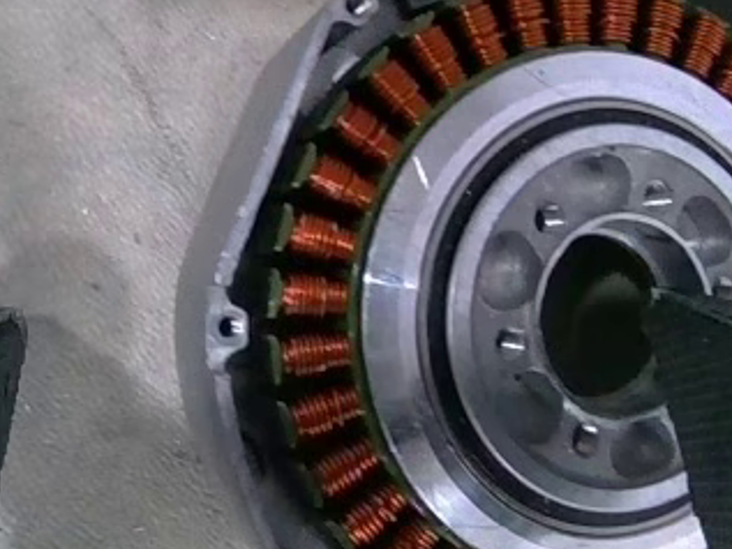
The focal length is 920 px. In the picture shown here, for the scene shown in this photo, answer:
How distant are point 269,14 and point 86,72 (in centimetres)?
2.5

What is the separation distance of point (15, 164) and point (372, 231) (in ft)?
0.14

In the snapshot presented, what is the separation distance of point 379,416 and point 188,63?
1.94 inches

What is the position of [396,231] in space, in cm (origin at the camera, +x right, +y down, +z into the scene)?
(0.3, -0.5, 10.7)

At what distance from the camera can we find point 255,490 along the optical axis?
0.328 ft

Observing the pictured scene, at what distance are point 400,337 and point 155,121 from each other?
0.131ft

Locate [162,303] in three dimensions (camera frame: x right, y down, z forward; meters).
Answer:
(-0.025, 0.004, 0.110)

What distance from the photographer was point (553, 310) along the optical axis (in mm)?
121

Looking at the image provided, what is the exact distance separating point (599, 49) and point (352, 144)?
0.115ft

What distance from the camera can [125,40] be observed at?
10.9cm

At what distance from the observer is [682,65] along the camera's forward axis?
12.6 centimetres

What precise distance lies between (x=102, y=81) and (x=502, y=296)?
5.5cm

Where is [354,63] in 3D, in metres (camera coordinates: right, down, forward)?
(-0.002, -0.026, 0.111)

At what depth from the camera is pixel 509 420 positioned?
11.0cm

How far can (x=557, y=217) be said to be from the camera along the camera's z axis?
4.52 inches

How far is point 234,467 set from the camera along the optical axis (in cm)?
9.9

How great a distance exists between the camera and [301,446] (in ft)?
0.34

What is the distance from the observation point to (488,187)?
0.362ft
